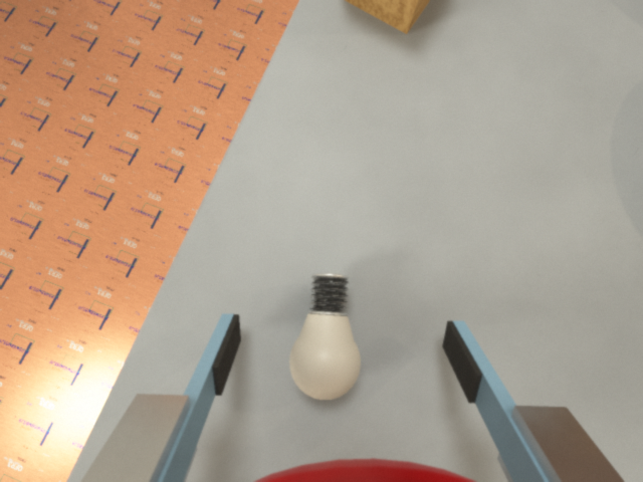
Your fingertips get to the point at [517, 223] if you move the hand 8.9 cm to the right, 3.3 cm up and 4.4 cm forward.
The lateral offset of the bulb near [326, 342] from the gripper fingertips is 0.7 cm to the left.
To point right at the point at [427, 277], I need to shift 4.2 cm to the right and 1.1 cm up.
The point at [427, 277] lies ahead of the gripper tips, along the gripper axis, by 2.7 cm.
